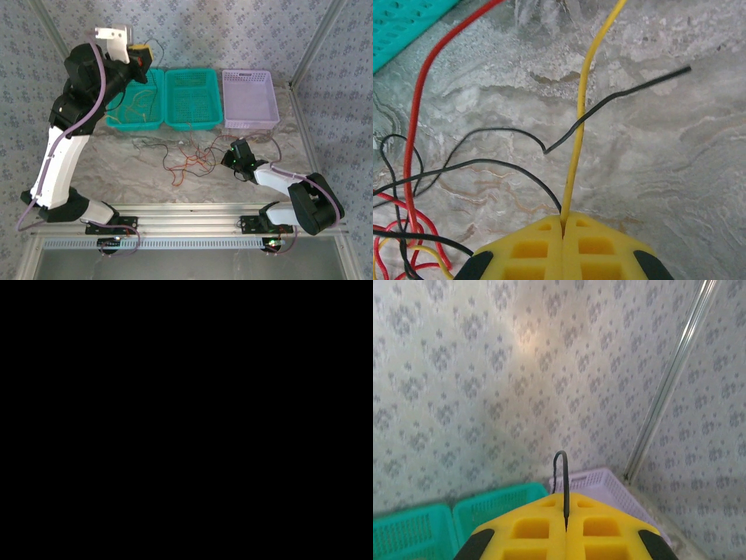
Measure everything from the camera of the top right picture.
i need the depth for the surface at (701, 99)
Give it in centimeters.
9.4 centimeters

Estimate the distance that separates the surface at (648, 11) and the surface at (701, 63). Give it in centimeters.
3.6 centimeters

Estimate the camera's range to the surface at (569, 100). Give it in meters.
0.122 meters

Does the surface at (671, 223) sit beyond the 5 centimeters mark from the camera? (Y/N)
Y

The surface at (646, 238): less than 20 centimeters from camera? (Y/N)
Y

